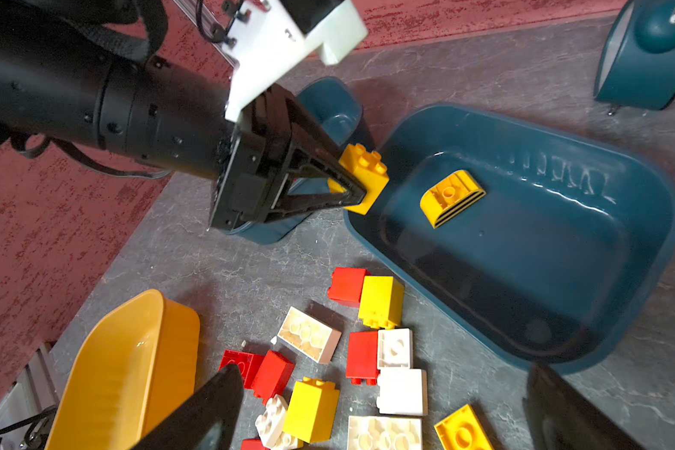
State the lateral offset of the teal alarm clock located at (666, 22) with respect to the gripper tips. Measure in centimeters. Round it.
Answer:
right by 21
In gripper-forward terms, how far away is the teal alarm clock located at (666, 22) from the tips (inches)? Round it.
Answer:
7
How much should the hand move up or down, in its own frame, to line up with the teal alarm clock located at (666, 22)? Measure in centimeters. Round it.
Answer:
up by 11
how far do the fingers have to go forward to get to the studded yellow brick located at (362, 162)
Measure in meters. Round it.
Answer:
0.15
